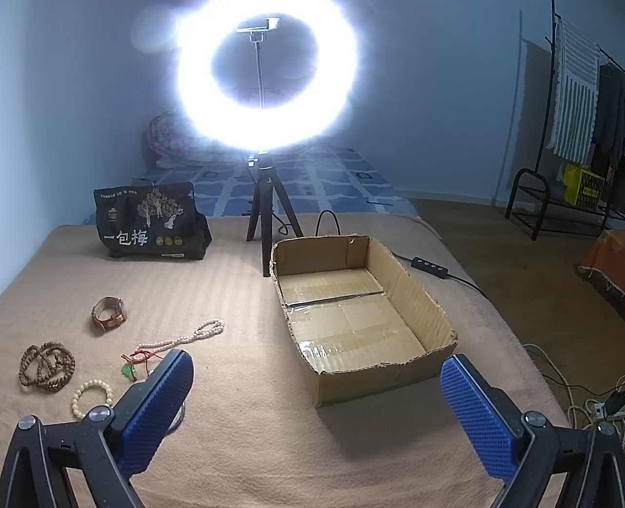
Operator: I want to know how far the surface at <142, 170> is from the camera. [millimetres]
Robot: I'd estimate 1114 mm.
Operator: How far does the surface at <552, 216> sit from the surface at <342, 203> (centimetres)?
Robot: About 205.0 cm, straight-line.
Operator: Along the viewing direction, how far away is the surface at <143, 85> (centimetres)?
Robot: Depth: 100.7 cm.
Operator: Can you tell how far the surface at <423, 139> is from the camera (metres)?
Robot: Around 1.699 m.
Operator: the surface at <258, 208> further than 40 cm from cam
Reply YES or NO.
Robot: YES.
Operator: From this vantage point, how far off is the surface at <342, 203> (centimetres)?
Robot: 81.7 cm from the camera.
